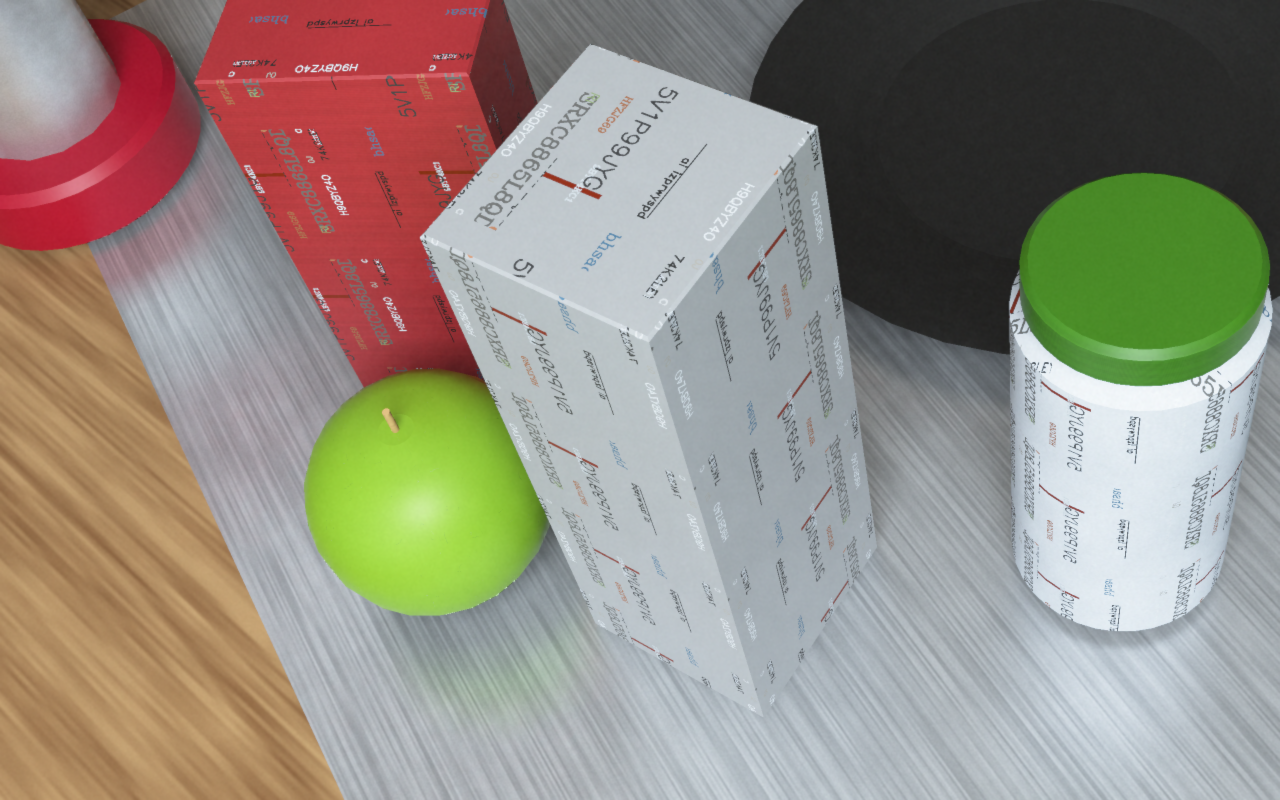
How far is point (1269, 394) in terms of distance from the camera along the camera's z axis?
0.563 metres

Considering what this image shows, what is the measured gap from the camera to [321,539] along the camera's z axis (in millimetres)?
537

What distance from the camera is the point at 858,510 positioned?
0.527m

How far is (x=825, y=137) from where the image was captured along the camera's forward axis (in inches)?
25.65

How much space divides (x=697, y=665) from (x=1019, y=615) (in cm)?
10.5

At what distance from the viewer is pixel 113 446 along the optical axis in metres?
0.644

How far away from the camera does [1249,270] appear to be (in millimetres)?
413

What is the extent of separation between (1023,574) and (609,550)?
5.42 inches

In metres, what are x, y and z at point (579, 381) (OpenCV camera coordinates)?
(-0.015, -0.004, 0.407)

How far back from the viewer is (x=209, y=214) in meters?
0.706

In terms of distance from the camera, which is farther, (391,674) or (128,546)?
(128,546)

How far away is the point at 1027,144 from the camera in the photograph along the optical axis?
639 millimetres

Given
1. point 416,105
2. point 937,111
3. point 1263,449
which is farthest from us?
point 937,111

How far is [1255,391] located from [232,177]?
1.461 ft

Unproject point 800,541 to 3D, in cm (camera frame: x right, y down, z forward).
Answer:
(4.7, 4.2, 49.5)

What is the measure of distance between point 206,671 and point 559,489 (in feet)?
0.582

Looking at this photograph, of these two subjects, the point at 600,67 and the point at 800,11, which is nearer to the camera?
the point at 600,67

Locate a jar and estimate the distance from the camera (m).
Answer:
[1133, 394], 0.419 m
